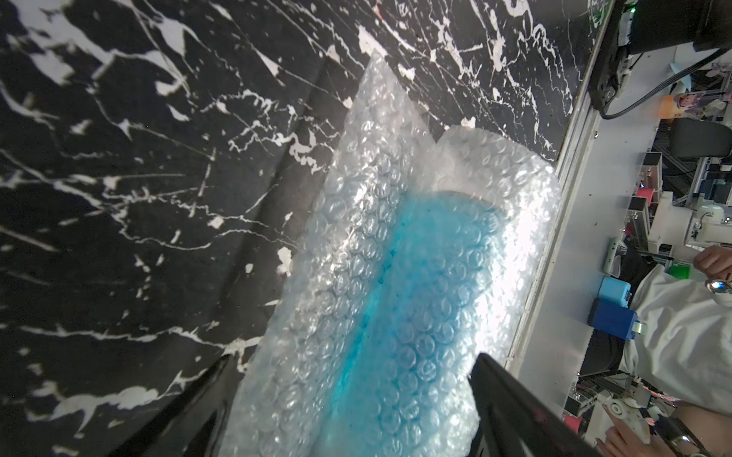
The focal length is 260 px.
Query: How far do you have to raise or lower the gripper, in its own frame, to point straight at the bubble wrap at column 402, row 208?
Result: up by 2.9 centimeters
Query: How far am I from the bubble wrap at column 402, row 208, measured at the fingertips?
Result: 8.3 centimeters
